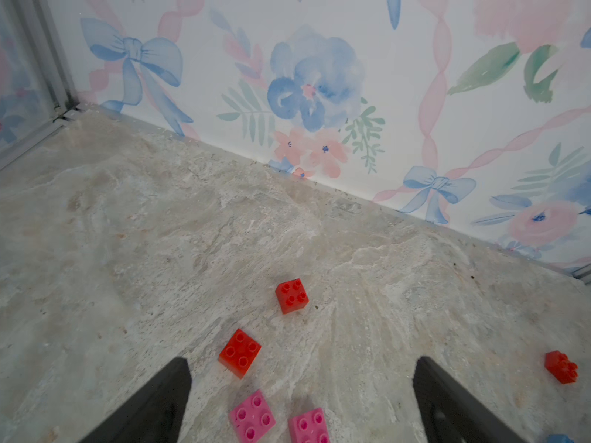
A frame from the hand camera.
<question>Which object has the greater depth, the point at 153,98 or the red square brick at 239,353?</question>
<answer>The point at 153,98 is more distant.</answer>
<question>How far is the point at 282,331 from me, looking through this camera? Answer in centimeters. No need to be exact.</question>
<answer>30 centimeters from the camera.</answer>
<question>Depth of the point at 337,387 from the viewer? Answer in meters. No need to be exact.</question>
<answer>Roughly 0.28 meters.</answer>
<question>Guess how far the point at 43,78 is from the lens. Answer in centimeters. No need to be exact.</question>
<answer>40 centimeters from the camera.</answer>
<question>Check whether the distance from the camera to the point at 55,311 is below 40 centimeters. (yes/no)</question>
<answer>yes</answer>
